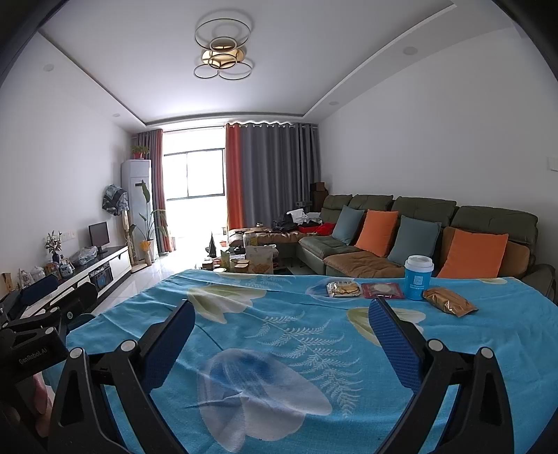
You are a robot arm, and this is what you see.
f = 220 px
How far off is the blue flowered tablecloth seen at (279,335) from whoever took this picture?
(A) 0.12m
(B) 0.25m
(C) 1.05m
(D) 0.51m

(B) 0.25m

Tell me the distance between the camera and the red wrapper seen at (382,289).
(A) 0.11m
(B) 0.16m
(C) 0.24m
(D) 0.35m

(D) 0.35m

Please tell me whether pixel (388,234) or the white lid seen at (419,264) is farther from the camera.
(A) pixel (388,234)
(B) the white lid seen at (419,264)

(A) pixel (388,234)

Where along the depth axis is pixel (211,317), counting from the camera?
(A) 0.20m
(B) 0.28m
(C) 0.40m

(B) 0.28m

In this picture, how far from the camera is the golden-brown packet seen at (449,306)?
(A) 0.24m
(B) 0.13m

(A) 0.24m

How far into the scene is pixel (194,121), counting from the camera?
(A) 2.73m
(B) 1.76m

(A) 2.73m

